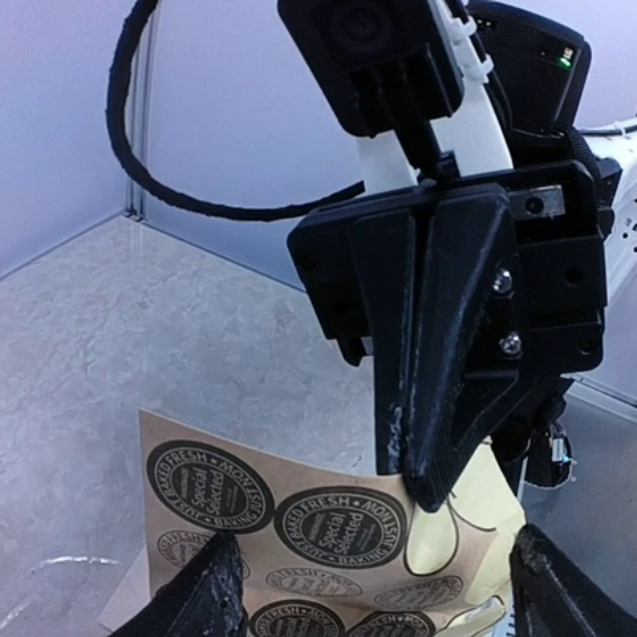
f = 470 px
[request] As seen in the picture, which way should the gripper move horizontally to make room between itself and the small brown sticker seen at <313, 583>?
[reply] Right.
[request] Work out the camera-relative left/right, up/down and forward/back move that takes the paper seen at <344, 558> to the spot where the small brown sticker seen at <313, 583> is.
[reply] 0.007 m left; 0.009 m down; 0.004 m forward.
